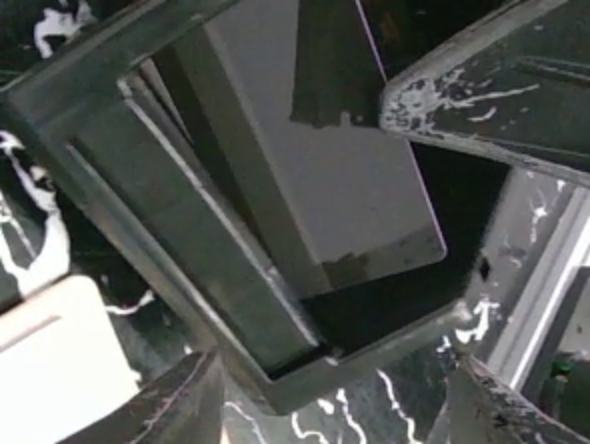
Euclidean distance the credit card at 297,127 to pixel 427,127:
3.3 centimeters
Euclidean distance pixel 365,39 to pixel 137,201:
6.9 centimeters
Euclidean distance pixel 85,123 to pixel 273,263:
6.3 centimeters
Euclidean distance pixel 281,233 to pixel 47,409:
7.6 centimeters
